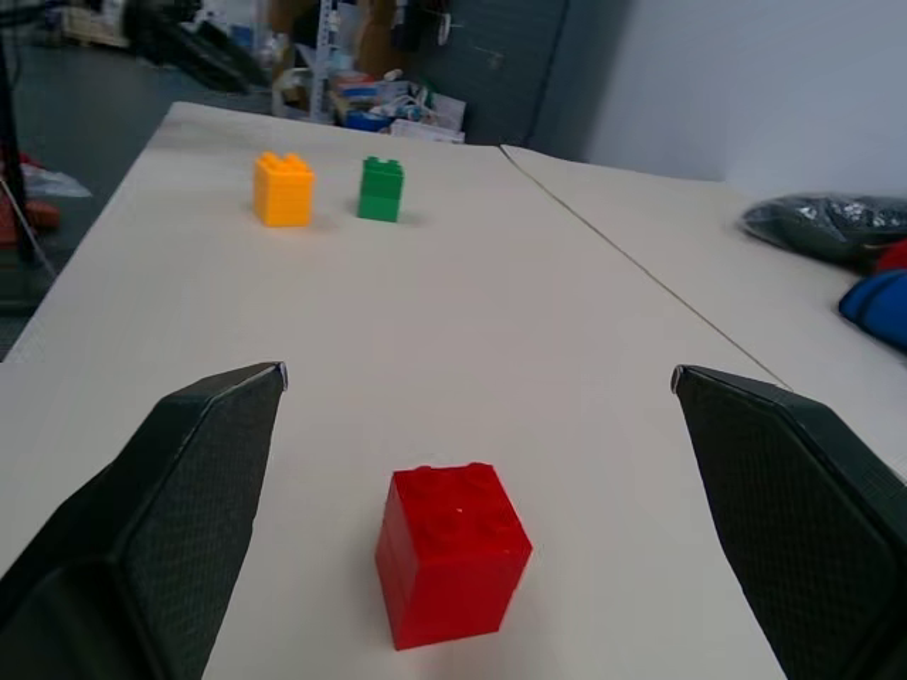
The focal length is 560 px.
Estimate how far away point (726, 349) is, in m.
0.348
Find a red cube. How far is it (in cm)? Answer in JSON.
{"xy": [451, 556], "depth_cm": 13.3}
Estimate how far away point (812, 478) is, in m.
0.065
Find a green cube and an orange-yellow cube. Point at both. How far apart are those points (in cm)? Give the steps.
Green cube: at (383, 176), depth: about 40.4 cm
Orange-yellow cube: at (285, 180), depth: about 35.5 cm
Offset in the image plane: about 5.9 cm
Depth offset = 40.4 - 35.5 = 4.9 cm
Straight-line distance = sqrt(offset in the image plane^2 + depth offset^2) = sqrt(5.9^2 + 4.9^2) = 7.7 cm
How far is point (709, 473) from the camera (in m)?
0.089
